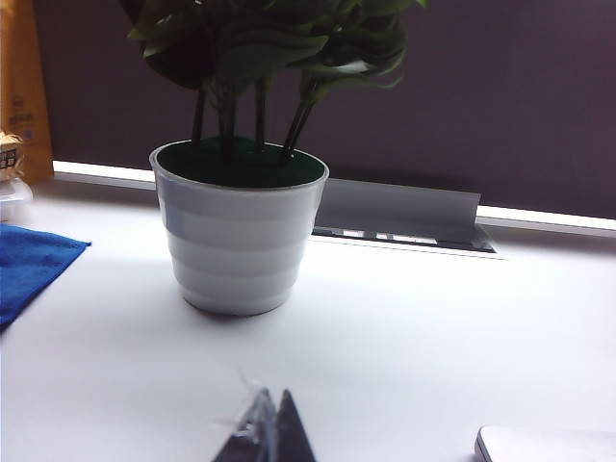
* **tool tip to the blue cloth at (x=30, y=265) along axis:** 0.306 metres
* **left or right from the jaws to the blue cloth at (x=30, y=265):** left
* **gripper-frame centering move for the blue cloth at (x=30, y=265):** left: 0.284 metres; down: 0.166 metres
